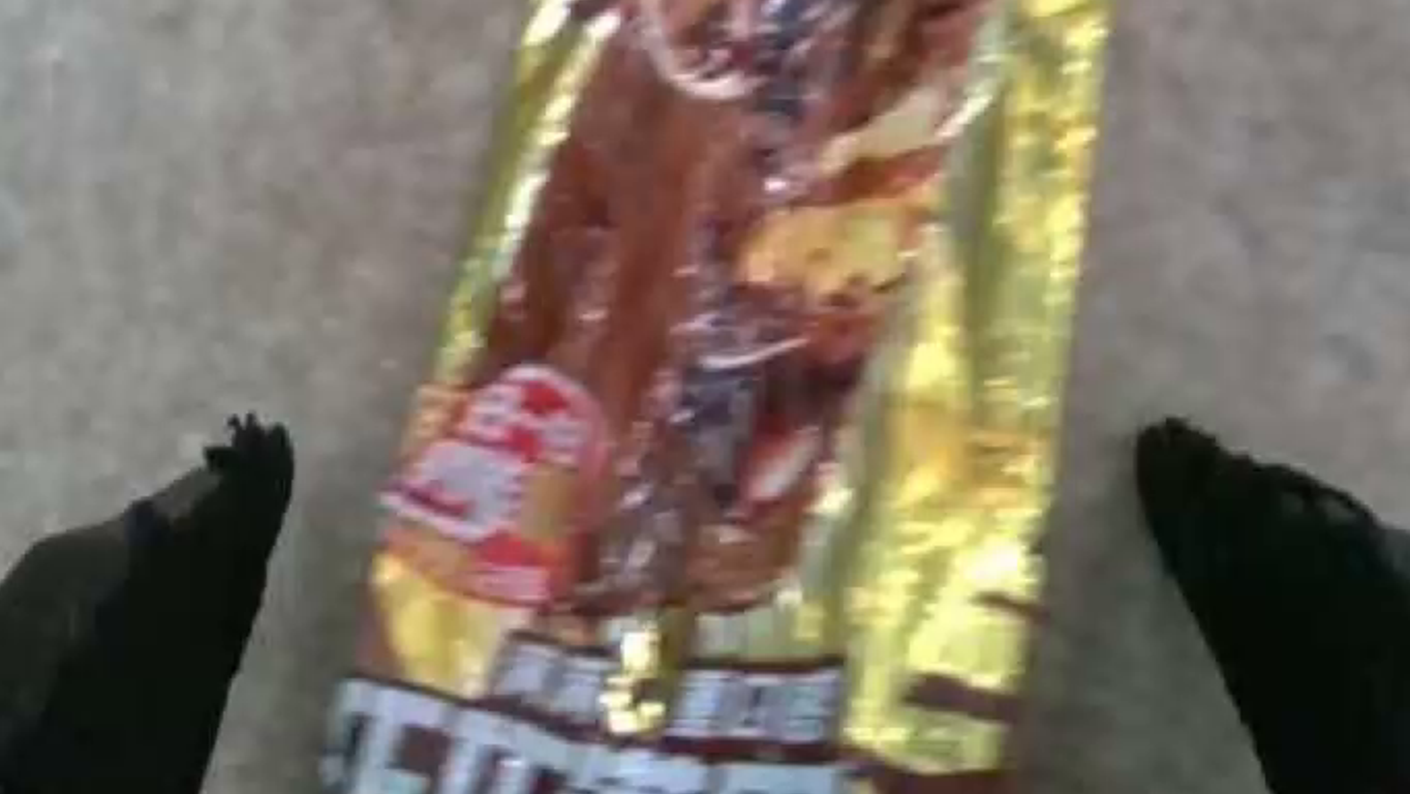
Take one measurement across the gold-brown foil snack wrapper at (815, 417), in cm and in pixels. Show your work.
Actual size ≈ 6.9 cm
Endpoints: (434, 367), (1053, 449)
Apparent size = √((1053 − 434)² + (449 − 367)²) = 624 px
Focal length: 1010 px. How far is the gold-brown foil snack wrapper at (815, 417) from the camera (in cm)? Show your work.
Depth = focal length × actual size ÷ apparent size = 1010 × 6.9 ÷ 624 = 11.2 cm
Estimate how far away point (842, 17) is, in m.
0.120
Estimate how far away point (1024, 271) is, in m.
0.107
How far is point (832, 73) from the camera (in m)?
0.119
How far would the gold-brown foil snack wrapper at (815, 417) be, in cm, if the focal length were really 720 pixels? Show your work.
Depth = focal length × actual size ÷ apparent size = 720 × 6.9 ÷ 624 = 8.0 cm
